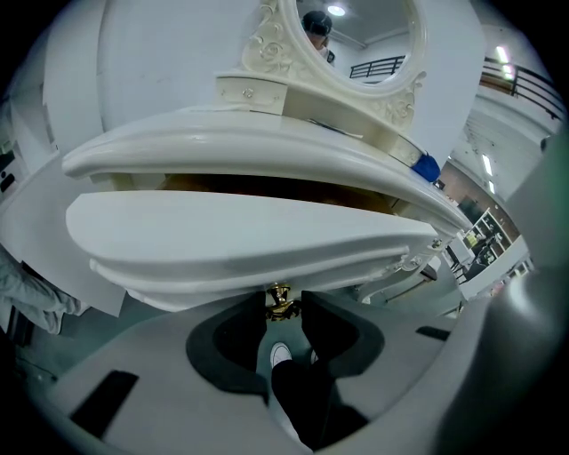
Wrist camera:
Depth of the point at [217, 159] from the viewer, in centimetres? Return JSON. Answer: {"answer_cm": 7.3}
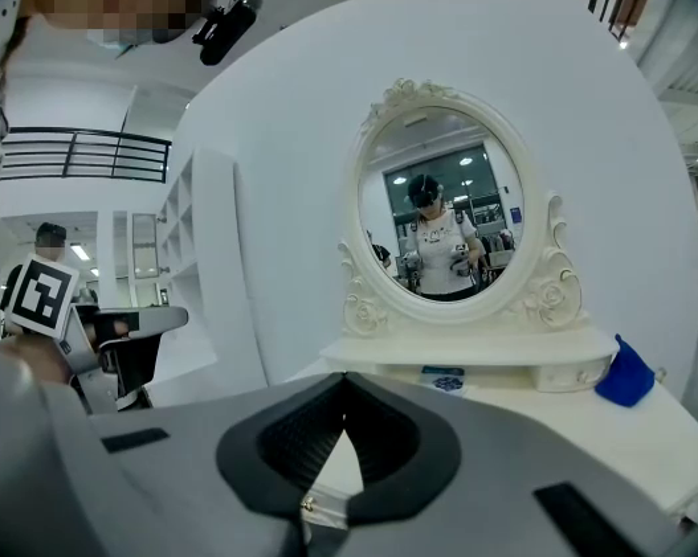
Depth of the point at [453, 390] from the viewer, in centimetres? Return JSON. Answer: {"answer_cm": 40.7}
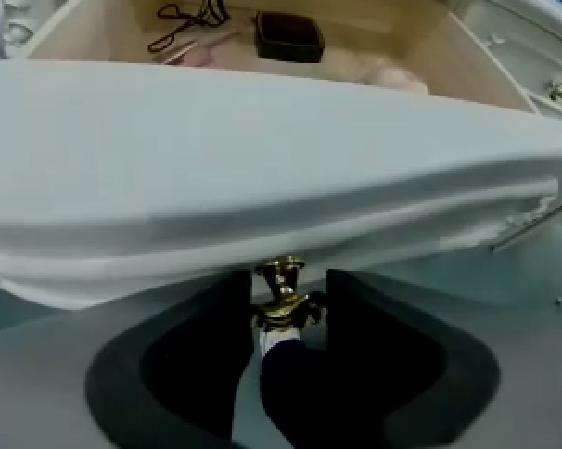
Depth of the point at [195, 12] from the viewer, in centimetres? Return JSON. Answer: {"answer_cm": 21.6}
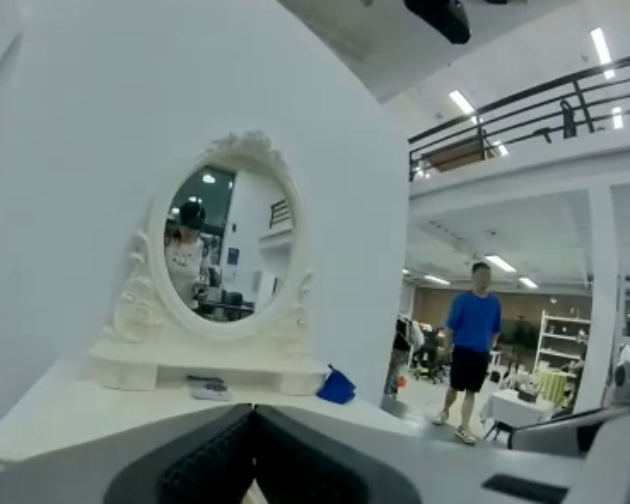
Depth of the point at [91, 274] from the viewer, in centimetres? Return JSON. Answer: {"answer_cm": 56.8}
